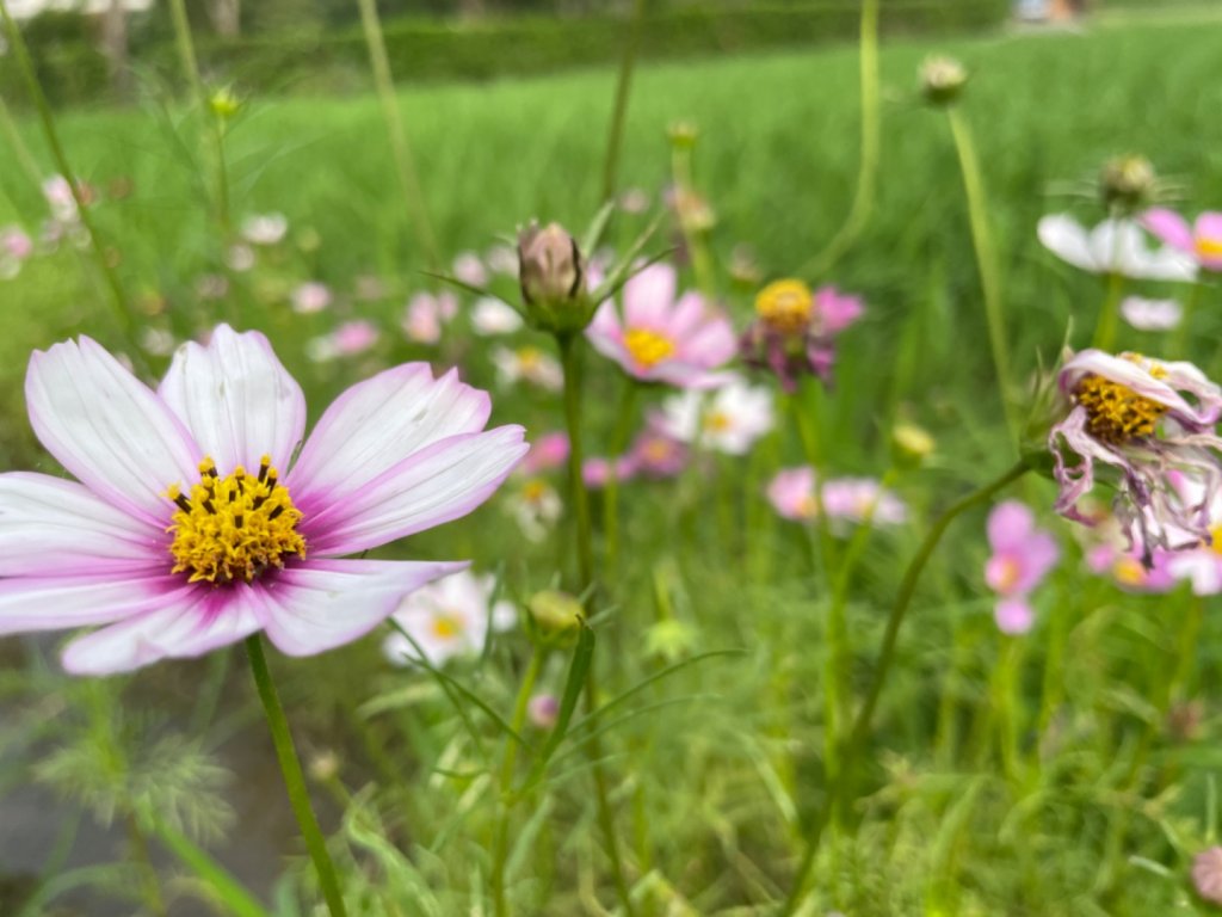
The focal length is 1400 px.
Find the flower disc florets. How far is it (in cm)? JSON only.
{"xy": [234, 524], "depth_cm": 18.2}
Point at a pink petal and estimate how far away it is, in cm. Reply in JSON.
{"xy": [418, 493], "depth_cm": 17.7}
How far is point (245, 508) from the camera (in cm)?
18.3
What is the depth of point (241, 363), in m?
0.192
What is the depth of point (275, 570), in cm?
18.3
